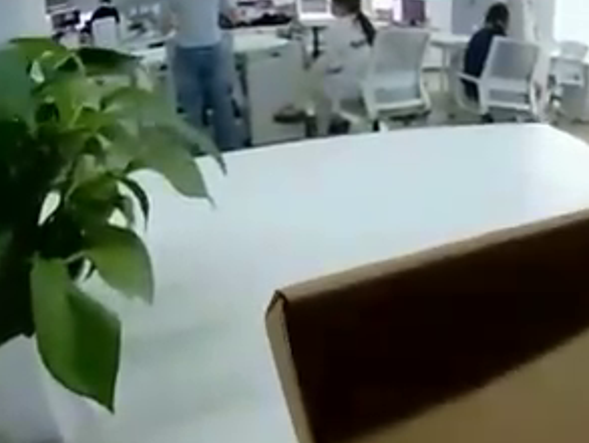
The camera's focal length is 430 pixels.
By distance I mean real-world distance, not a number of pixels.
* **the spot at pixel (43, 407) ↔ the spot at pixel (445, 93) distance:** 368.5 centimetres
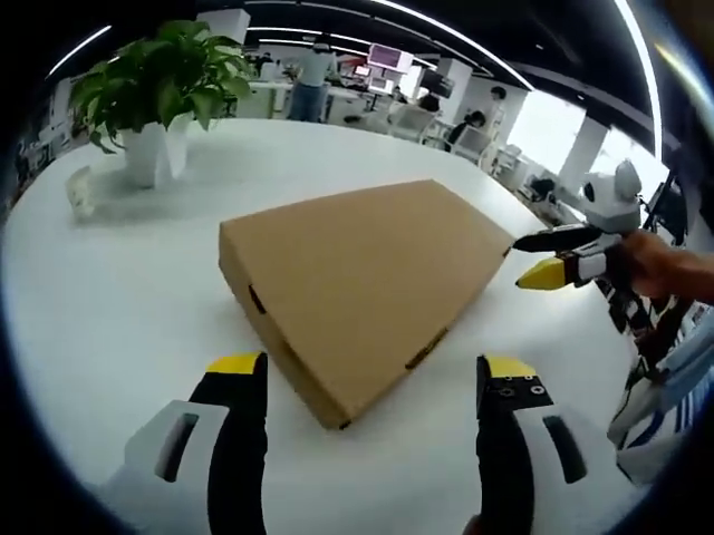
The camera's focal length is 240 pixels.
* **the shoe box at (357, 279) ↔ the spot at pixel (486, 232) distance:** 18.5 centimetres
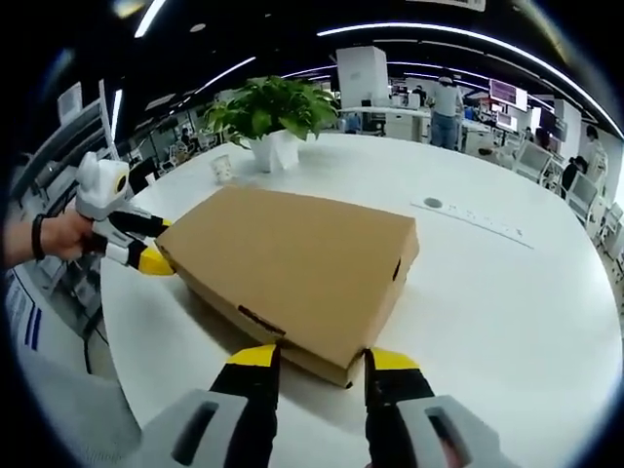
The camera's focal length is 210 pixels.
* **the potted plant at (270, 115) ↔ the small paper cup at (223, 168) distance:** 25.6 centimetres
